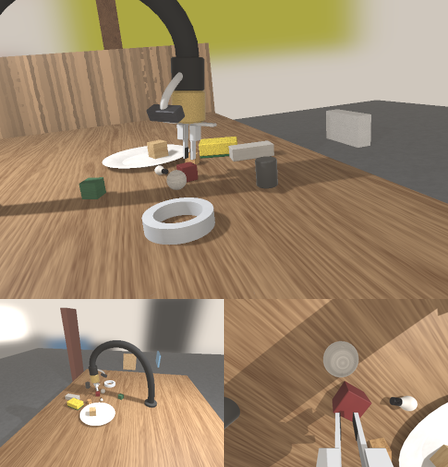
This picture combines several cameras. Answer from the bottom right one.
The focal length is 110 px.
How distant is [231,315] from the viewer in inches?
4.71

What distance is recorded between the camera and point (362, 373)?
153 mm

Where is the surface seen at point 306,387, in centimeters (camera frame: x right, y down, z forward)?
(-4.1, 0.6, 15.5)

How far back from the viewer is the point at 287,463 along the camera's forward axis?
8.09 inches

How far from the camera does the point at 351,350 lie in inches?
4.23

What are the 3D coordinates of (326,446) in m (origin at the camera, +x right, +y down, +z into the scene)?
(-0.017, 0.113, 0.197)

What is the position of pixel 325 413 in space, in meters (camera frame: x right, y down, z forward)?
(-0.017, 0.048, 0.172)

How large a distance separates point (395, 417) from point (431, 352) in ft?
0.355

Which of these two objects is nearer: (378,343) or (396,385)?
(378,343)

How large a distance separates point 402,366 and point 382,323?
64mm

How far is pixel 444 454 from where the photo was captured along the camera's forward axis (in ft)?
0.662

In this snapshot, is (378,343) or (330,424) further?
(330,424)

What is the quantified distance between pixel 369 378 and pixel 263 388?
149 millimetres

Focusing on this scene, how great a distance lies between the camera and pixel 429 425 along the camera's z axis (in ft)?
0.588

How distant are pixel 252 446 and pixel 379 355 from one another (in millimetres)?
249

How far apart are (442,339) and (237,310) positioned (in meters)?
0.247

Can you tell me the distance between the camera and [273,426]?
0.573 ft

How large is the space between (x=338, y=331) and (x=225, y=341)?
134 millimetres

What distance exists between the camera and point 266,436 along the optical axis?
7.12 inches
